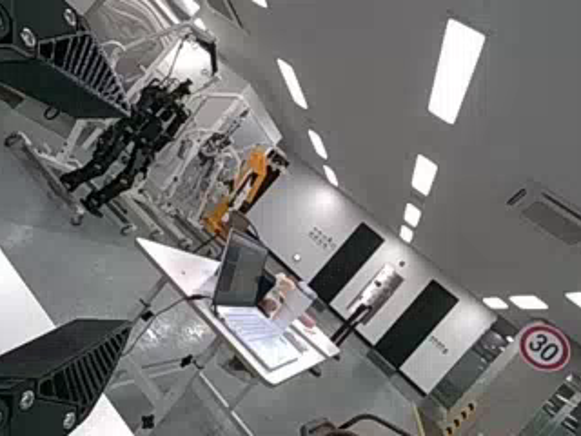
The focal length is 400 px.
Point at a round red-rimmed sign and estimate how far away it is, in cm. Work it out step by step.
Pixel: (543, 344)
Edges: (539, 370), (550, 327)
Size in the image = √((550 - 539)² + (370 - 327)²) = 44 px
Real size ≈ 44.1 cm
Depth = focal length × real size / size in the image = 400 × 44.1 / 44 = 400.9 cm
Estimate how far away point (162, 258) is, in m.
1.217
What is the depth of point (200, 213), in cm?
611.2
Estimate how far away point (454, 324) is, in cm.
863.5
